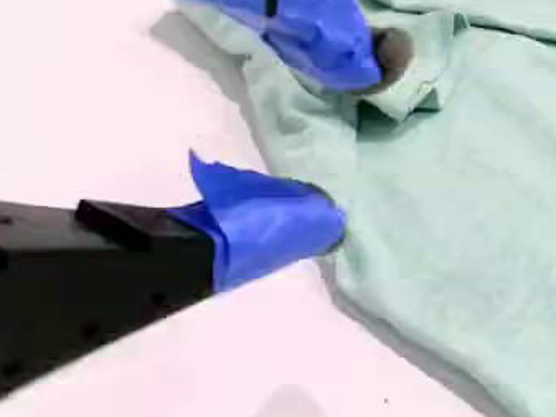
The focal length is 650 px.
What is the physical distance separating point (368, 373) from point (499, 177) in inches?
4.09

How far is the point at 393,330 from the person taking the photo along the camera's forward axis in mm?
224

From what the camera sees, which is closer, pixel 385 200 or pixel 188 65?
pixel 385 200

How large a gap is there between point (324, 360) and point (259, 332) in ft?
0.089

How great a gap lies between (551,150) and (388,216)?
0.078m

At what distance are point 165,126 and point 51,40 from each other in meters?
0.140

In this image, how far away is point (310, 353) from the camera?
222 millimetres

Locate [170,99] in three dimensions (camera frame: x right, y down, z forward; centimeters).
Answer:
(-5.5, -5.7, 36.1)

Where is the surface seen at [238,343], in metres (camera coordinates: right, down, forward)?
(-0.013, 0.047, 0.231)

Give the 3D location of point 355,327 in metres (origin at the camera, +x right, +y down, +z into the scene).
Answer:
(0.027, 0.042, 0.226)

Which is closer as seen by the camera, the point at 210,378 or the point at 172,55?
the point at 210,378

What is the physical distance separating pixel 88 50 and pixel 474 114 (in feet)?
0.803

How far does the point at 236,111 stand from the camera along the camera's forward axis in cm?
34.3

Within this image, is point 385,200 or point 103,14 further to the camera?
point 103,14

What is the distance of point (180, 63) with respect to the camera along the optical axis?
1.276 ft

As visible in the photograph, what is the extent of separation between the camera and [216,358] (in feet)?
0.747

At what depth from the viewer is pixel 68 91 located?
38.3cm

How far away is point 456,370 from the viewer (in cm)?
20.8

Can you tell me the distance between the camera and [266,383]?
0.216 meters

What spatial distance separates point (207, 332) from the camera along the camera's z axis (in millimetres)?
237

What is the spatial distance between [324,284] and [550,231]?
0.089m
